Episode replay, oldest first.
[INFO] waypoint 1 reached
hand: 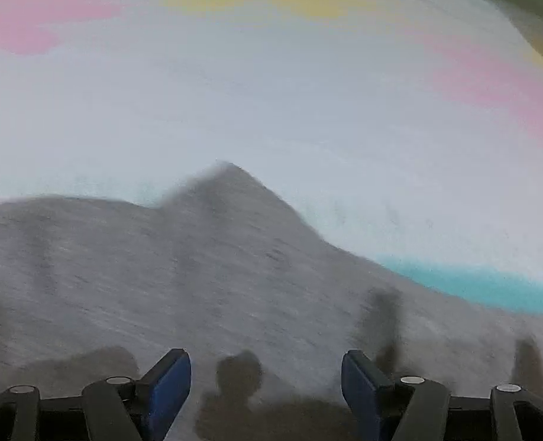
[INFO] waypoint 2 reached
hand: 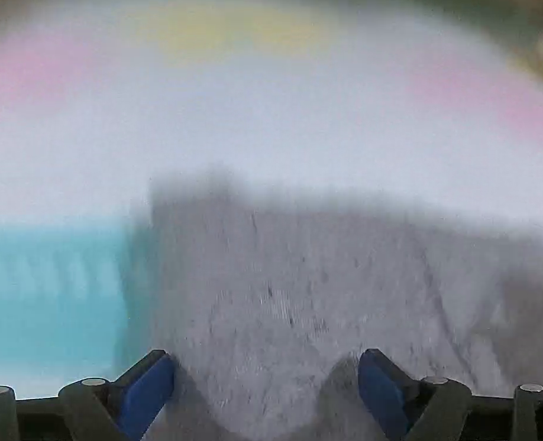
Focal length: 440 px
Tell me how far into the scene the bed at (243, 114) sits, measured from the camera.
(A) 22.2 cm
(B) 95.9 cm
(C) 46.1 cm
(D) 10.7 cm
(C)
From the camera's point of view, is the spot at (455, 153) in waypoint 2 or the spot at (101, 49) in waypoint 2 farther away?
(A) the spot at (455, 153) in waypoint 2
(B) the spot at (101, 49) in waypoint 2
(B)
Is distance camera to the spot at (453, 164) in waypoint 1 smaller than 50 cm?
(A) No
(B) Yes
(B)
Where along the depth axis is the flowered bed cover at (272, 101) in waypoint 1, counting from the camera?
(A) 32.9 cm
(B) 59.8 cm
(A)
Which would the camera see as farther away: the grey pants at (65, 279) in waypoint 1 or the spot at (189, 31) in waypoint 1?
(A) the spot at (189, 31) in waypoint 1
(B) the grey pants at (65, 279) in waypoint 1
(A)
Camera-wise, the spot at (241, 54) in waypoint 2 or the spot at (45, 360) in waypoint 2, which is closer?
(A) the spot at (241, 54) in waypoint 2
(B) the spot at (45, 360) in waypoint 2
(B)
